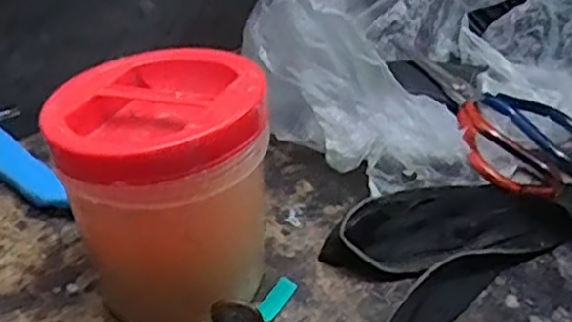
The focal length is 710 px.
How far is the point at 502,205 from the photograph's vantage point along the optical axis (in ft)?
1.606

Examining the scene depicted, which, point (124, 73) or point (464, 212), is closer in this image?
point (124, 73)

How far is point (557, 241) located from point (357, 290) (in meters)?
0.142

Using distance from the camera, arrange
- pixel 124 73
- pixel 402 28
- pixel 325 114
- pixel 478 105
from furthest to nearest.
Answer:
pixel 402 28
pixel 478 105
pixel 325 114
pixel 124 73

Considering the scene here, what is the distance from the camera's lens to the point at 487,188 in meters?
0.519

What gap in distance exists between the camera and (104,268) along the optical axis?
41.6 centimetres

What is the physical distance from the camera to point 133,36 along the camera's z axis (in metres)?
0.679

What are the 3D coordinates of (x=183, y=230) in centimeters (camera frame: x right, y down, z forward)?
(-5.5, 3.7, 37.7)

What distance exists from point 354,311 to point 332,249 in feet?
0.158

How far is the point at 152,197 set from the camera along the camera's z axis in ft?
1.170

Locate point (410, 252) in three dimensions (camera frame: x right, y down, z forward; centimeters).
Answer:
(8.5, 6.2, 48.1)

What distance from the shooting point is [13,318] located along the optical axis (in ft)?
1.463

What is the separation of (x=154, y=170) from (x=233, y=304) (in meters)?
0.105

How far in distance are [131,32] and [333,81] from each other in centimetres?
26.2

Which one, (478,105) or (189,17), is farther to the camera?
(189,17)

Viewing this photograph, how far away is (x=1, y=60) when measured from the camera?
0.605 metres

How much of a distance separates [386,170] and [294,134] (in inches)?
3.54

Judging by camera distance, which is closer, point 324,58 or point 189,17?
point 324,58

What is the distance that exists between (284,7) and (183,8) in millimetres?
262

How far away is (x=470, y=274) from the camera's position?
0.457 meters

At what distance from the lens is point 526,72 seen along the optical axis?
0.597 m

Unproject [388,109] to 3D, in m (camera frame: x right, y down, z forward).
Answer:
(0.072, -0.036, 0.500)

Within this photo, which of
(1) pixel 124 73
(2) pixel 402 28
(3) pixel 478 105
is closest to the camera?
(1) pixel 124 73
